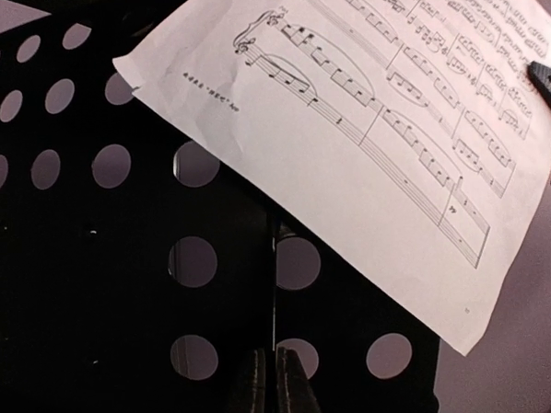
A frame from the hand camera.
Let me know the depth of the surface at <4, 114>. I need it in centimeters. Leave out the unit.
13.7
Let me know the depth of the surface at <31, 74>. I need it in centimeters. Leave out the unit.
14.1
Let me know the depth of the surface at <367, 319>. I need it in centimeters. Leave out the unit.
13.1
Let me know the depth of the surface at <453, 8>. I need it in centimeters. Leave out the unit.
16.0
